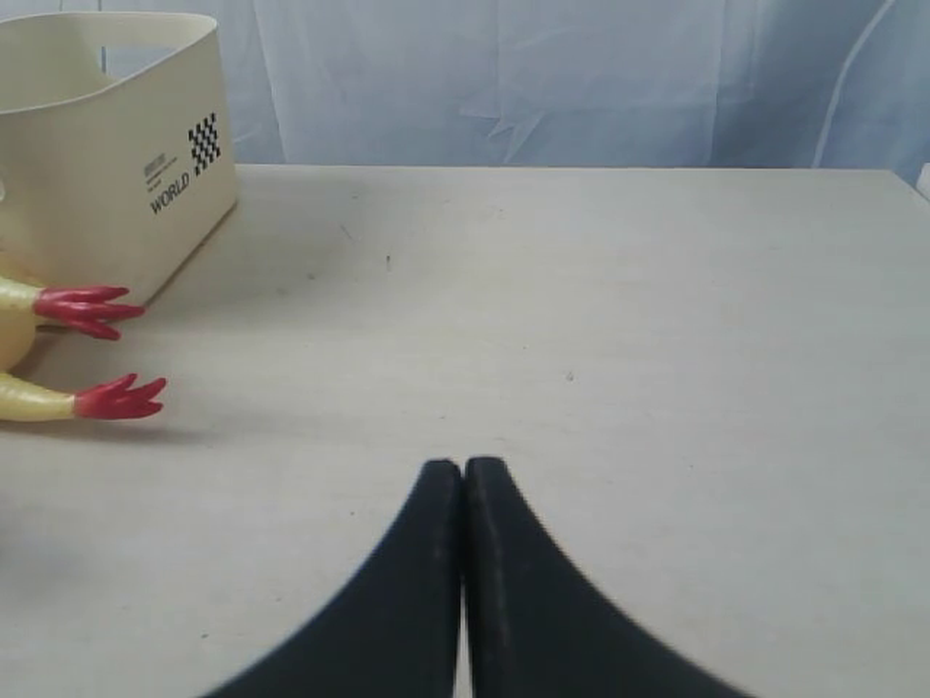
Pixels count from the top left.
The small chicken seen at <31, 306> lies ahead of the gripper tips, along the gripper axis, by 9.1 in.
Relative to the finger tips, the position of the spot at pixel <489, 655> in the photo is lower.
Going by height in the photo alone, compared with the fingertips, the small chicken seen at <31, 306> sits higher.
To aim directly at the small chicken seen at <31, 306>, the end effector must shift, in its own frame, down.
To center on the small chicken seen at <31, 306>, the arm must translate left.
